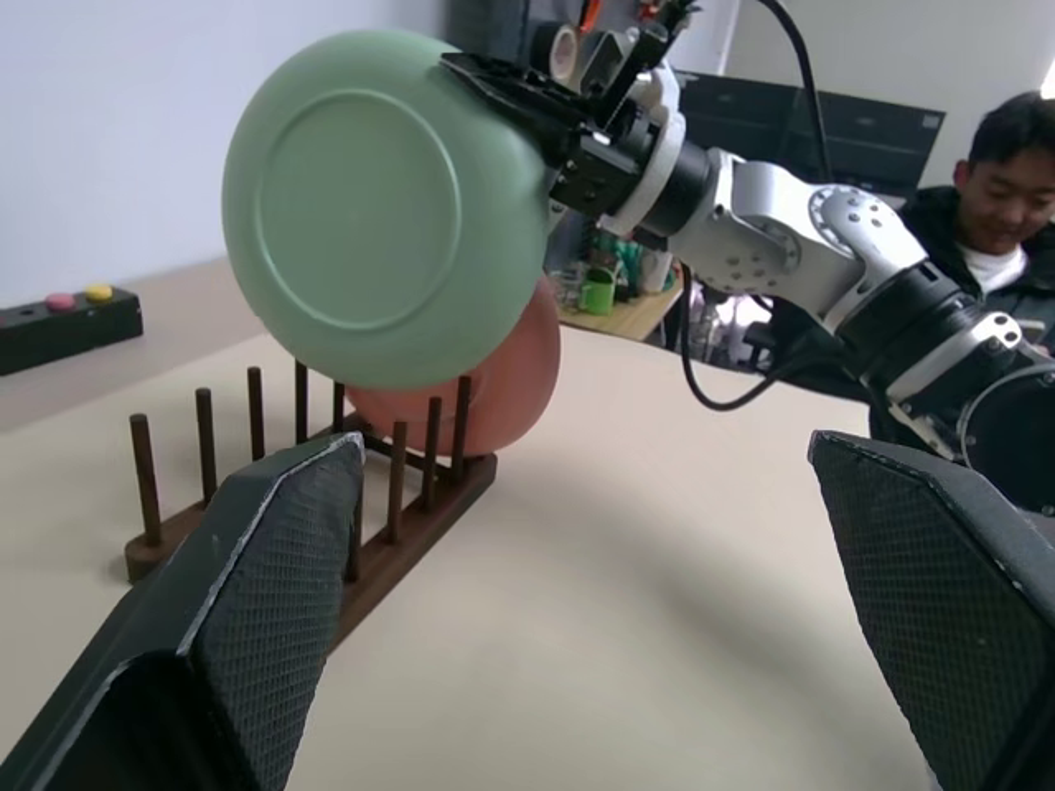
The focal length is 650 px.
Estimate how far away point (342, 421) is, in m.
0.464
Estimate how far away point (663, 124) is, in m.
0.301
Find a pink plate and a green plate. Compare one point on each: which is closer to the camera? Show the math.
Pink plate: pixel (515, 383), depth: about 41.1 cm
Green plate: pixel (386, 198), depth: about 29.6 cm
Depths: 29.6 < 41.1
Closer to the camera: green plate
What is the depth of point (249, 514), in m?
0.069
